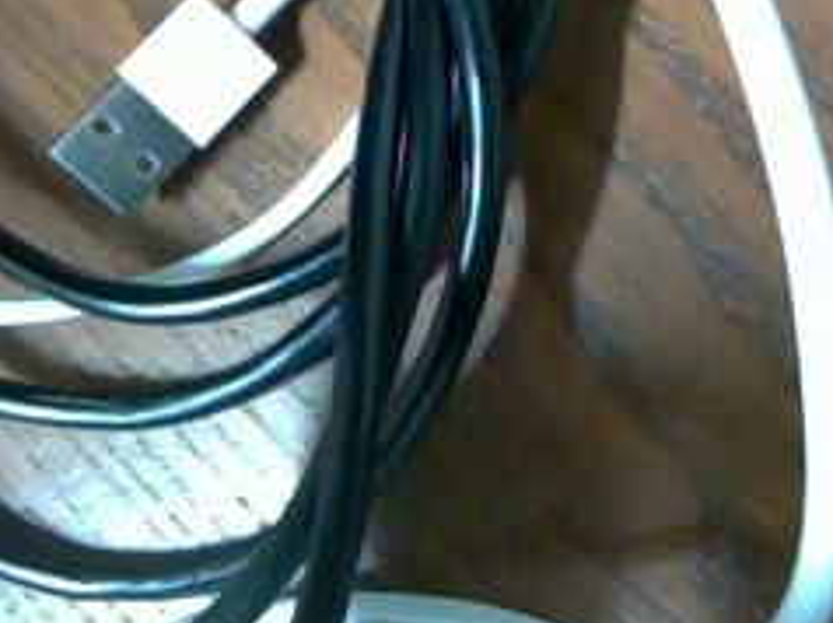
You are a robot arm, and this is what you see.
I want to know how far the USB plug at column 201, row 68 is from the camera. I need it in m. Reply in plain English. The USB plug at column 201, row 68 is at a depth of 0.139m.
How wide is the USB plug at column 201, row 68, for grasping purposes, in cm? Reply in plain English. A gripper closing on the USB plug at column 201, row 68 needs an opening of about 1.5cm.
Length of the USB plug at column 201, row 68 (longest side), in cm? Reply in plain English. Lengthwise, the USB plug at column 201, row 68 comes in at around 2.7cm.
